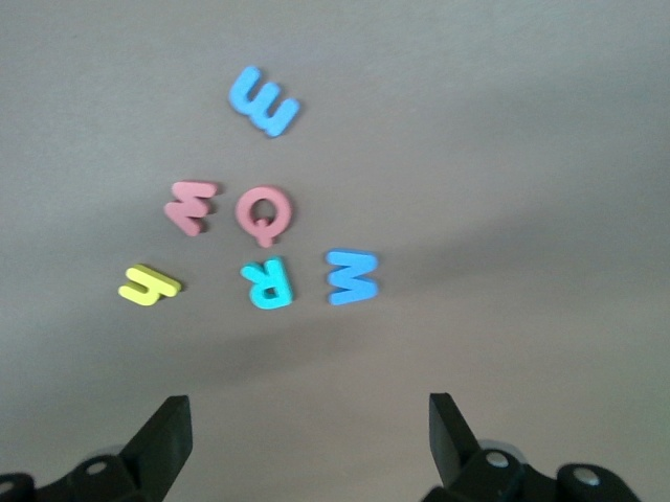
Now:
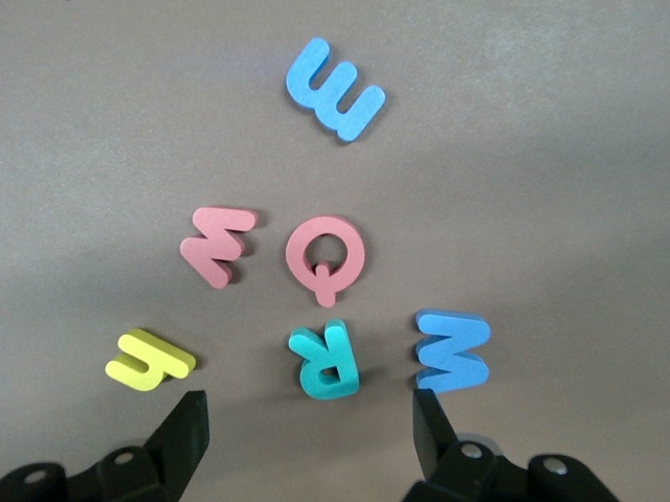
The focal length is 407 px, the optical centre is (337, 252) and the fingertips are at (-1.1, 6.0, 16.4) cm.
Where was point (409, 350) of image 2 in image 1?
[324, 275]
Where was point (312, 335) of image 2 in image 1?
[258, 266]
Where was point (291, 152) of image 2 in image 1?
[236, 143]
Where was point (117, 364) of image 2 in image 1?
[127, 288]
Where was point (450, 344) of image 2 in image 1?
[350, 271]
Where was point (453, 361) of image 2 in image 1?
[353, 282]
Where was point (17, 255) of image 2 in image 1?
[51, 215]
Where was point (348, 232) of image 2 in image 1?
[277, 198]
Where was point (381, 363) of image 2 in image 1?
[306, 284]
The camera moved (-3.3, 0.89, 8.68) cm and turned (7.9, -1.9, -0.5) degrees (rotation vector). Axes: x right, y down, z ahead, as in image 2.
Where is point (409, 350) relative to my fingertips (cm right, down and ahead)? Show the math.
Match in image 1: (324, 275)
Lens distortion: small
With the camera's turn undone = (324, 275) rotated by (-7.9, 1.9, 0.5) degrees = (337, 332)
Parallax in x = 337 - 409 = -72 px
Pixels from centre = 337 - 337 = 0 px
Depth = (focal length · move right - pixels from centre · move ahead) / parallax = (407 · (-3.3) - 0 · 8.68) / (-72) = (-1343.1 - 0) / (-72) = -1343.1 / (-72) = 18.7 cm
Right of the camera = (x - centre x) · depth / focal length = (409 - 337) · 18.7 / 407 = 3.3 cm
Down from the camera = (y - centre y) · depth / focal length = (350 - 252) · 18.7 / 407 = 4.5 cm
Offset = (right, down, depth) - fingertips = (3.3, 4.5, 18.7) - (-1.1, 6.0, 16.4) = (4.4, -1.5, 2.3) cm
Between the fingers? no
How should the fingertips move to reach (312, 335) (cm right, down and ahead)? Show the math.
Match in image 1: (258, 266)
Lens distortion: small
With the camera's turn undone = (258, 266) rotated by (-7.9, 1.9, 0.5) degrees = (271, 322)
Parallax in x = 271 - 312 = -41 px
Pixels from centre = 271 - 337 = -66 px
Depth = (focal length · move right - pixels from centre · move ahead) / parallax = (407 · (-3.3) - (-66) · 8.68) / (-41) = (-1343.1 - (-572.88)) / (-41) = -770.22 / (-41) = 18.8 cm
Right of the camera = (x - centre x) · depth / focal length = (312 - 337) · 18.8 / 407 = -1.2 cm
Down from the camera = (y - centre y) · depth / focal length = (335 - 252) · 18.8 / 407 = 3.8 cm
Offset = (right, down, depth) - fingertips = (-1.2, 3.8, 18.8) - (-1.1, 6.0, 16.4) = (-0.1, -2.2, 2.4) cm
Between the fingers? no
